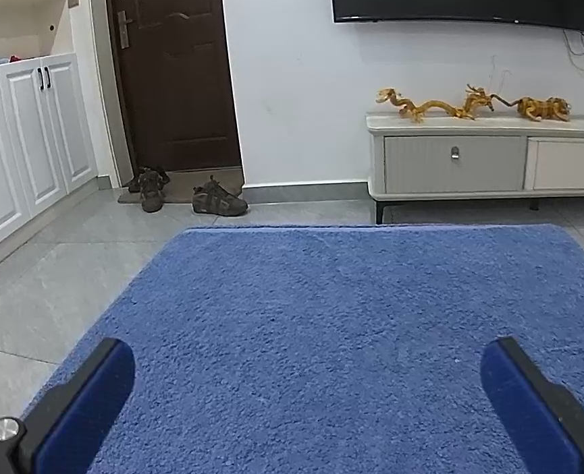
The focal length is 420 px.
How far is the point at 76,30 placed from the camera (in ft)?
6.999

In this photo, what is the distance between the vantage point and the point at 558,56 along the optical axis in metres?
1.462

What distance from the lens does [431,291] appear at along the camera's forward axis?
442 mm

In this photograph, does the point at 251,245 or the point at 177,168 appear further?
the point at 177,168

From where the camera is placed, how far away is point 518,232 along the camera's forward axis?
0.537 metres

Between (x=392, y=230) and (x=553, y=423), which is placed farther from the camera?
(x=392, y=230)

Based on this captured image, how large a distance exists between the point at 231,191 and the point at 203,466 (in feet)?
6.065

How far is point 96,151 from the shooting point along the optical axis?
2498 millimetres

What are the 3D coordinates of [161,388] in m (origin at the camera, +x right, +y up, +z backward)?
(-0.120, -0.139, -0.350)

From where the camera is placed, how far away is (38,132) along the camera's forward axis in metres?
1.950

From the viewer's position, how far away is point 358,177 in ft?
6.215

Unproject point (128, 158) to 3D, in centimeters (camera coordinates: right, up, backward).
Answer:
(-112.3, 52.6, -265.4)

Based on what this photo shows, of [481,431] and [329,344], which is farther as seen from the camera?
[329,344]

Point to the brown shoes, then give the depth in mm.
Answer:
(217,200), 1911 mm

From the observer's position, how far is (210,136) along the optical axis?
2533 mm

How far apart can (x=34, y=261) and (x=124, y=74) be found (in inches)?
55.72

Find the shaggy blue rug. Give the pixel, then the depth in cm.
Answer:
(349, 338), 39.1 cm

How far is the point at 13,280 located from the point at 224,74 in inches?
64.92

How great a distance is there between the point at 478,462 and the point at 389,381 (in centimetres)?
11.0
